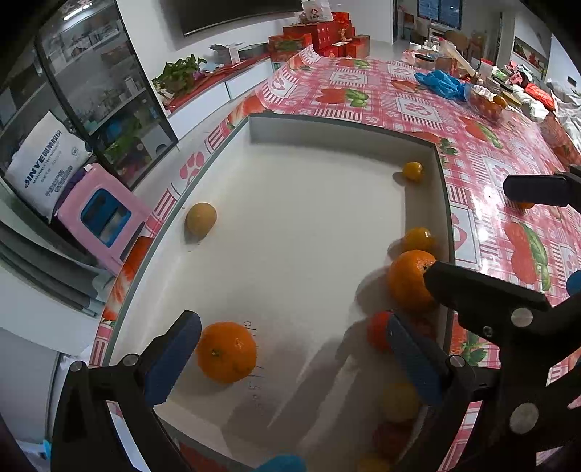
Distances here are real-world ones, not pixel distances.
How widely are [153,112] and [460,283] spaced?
59.93 inches

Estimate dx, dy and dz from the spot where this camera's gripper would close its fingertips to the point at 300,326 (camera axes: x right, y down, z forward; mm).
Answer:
(6, 17, 12)

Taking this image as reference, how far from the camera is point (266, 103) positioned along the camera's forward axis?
0.289 meters

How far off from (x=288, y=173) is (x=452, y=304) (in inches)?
7.41

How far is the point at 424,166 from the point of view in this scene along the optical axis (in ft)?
0.640

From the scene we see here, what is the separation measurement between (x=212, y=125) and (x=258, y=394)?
163.8 centimetres

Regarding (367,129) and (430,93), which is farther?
(430,93)

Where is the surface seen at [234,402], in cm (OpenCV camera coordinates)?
(-3.9, 10.3, 12.0)

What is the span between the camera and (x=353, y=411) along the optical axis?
0.110 m

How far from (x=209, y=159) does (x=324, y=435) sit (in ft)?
0.789

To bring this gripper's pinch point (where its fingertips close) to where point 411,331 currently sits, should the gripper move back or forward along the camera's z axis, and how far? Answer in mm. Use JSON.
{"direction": "back", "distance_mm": 47}

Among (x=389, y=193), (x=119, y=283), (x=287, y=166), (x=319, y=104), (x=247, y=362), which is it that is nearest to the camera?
(x=247, y=362)

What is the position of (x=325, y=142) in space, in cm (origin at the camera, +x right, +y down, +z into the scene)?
(3.7, -11.6, 22.5)

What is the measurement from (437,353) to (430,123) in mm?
332

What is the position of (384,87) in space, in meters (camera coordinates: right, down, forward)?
(0.179, -0.313, 0.325)

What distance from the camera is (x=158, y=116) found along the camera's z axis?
1.006 metres

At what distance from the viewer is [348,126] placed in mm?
203

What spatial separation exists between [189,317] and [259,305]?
0.205 ft

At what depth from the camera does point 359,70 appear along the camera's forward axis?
382 millimetres

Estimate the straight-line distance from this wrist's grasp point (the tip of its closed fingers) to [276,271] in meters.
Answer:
0.040

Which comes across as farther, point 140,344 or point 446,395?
point 140,344

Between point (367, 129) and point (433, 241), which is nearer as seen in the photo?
point (433, 241)

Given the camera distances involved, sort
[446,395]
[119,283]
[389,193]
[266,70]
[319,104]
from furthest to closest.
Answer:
[266,70], [319,104], [389,193], [119,283], [446,395]

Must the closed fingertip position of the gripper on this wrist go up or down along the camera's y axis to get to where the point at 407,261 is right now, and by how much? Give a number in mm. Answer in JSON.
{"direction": "up", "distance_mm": 26}

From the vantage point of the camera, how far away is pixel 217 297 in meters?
0.159

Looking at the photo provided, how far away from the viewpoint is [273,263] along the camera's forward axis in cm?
16.8

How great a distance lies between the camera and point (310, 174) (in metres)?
0.211
